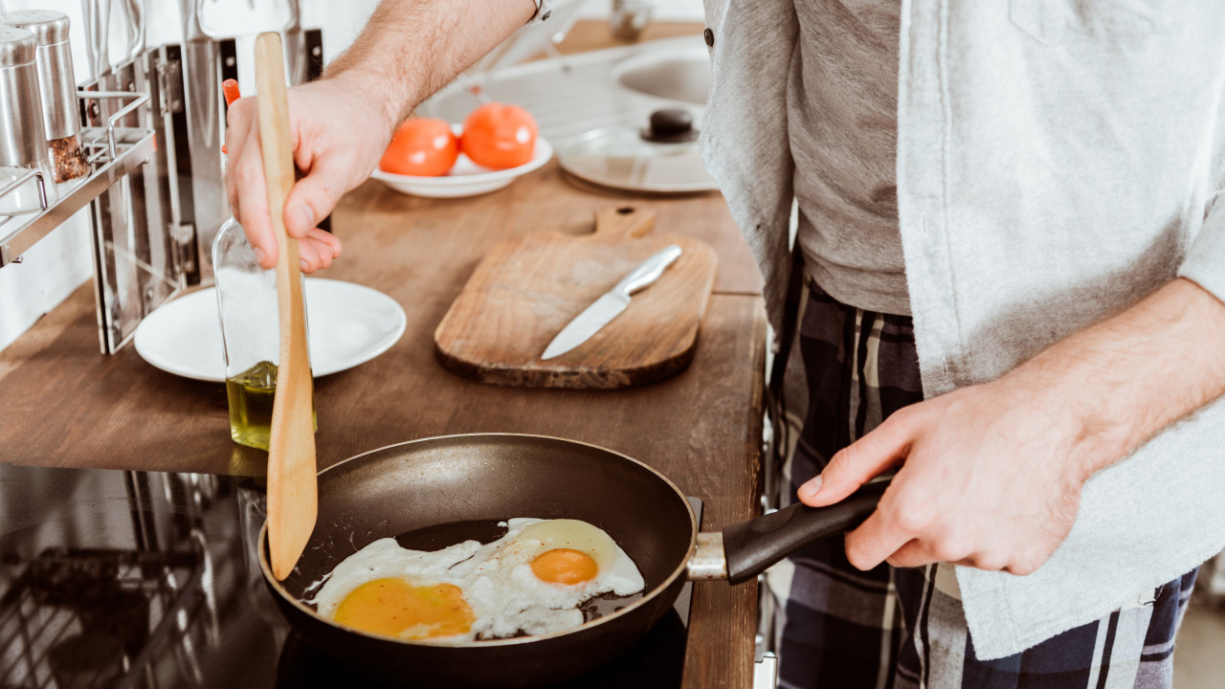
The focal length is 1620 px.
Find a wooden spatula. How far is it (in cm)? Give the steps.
Position in the image: (292, 334)
Endpoints: (274, 32), (292, 569)
Apparent size = sqrt((292 - 274)**2 + (569 - 32)**2) = 537 px
Real size ~ 30.6 cm
Distance = focal length * real size / apparent size = 1620 * 30.6 / 537 = 92.3 cm
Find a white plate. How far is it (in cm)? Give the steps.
Position in the image: (328, 326)
Endpoints: (135, 339), (407, 319)
Apparent size = sqrt((407 - 135)**2 + (339 - 319)**2) = 273 px
Real size ~ 21.7 cm
Distance = focal length * real size / apparent size = 1620 * 21.7 / 273 = 128.8 cm
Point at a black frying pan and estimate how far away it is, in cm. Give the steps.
Position in the image: (529, 493)
Endpoints: (260, 562), (873, 508)
Apparent size = sqrt((873 - 260)**2 + (562 - 508)**2) = 615 px
Real size ~ 38.6 cm
Distance = focal length * real size / apparent size = 1620 * 38.6 / 615 = 101.7 cm
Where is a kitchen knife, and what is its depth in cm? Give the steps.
Position in the image: (611, 303)
Endpoints: (542, 361), (679, 247)
Apparent size = sqrt((679 - 542)**2 + (361 - 247)**2) = 178 px
Real size ~ 14.5 cm
Distance = focal length * real size / apparent size = 1620 * 14.5 / 178 = 132.0 cm
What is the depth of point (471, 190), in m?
1.66
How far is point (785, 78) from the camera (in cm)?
123.9
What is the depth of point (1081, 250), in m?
1.01
